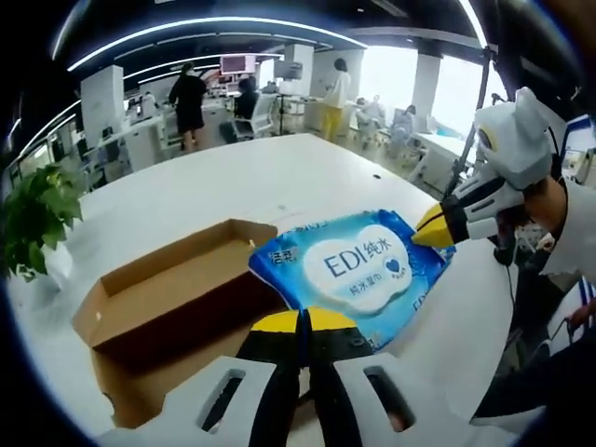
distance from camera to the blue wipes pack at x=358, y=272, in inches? 5.8
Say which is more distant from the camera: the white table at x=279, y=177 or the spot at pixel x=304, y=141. spot at pixel x=304, y=141
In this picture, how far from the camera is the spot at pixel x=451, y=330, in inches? 9.1
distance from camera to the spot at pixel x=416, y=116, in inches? 105.1
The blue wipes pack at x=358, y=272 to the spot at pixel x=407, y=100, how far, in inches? 194.2
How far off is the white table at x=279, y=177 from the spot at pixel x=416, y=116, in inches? 132.6
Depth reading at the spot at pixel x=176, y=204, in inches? 17.6
